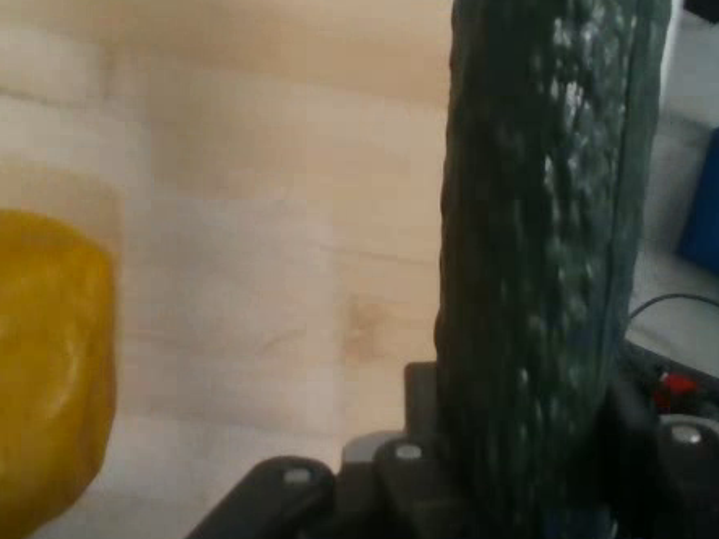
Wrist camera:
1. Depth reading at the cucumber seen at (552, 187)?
~13.9 centimetres.
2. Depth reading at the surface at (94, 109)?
~31.8 centimetres.
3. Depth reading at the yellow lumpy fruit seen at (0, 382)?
~25.5 centimetres.
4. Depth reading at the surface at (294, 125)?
~33.4 centimetres.
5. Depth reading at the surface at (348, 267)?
~33.0 centimetres.
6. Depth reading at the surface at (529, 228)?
~14.1 centimetres.
